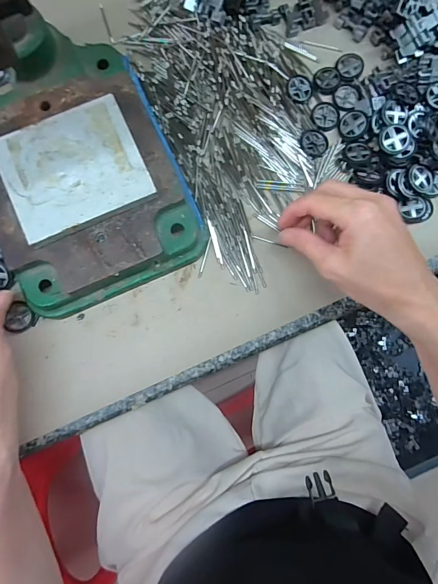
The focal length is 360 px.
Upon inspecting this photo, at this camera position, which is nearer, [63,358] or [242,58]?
[63,358]

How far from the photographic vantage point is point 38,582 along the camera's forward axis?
28.2cm

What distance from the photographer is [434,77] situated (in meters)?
0.332

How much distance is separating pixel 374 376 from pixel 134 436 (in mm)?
627

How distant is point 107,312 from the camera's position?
319 millimetres

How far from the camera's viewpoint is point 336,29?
36.3 centimetres

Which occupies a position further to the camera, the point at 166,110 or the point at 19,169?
the point at 166,110

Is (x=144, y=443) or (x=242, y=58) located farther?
(x=144, y=443)

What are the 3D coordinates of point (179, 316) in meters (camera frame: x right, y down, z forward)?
(-0.035, 0.022, 0.319)

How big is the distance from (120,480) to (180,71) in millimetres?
438

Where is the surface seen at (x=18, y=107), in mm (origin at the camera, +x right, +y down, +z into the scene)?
(-169, -156, 300)

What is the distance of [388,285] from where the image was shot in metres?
0.240

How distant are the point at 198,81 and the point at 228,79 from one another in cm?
2.9

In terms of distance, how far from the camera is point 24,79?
0.308 m

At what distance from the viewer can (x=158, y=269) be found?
31.3 centimetres

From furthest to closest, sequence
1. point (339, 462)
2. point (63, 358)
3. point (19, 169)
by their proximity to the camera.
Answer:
point (339, 462) > point (63, 358) > point (19, 169)

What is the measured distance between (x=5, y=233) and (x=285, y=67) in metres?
0.303

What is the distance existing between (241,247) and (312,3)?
266 millimetres

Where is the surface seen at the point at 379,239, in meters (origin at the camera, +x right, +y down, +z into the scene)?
(0.107, -0.035, 0.238)

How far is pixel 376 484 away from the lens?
0.417m

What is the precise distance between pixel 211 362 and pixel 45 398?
5.90 inches

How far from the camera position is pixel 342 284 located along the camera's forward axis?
0.259m

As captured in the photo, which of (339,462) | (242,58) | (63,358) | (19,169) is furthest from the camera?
(339,462)
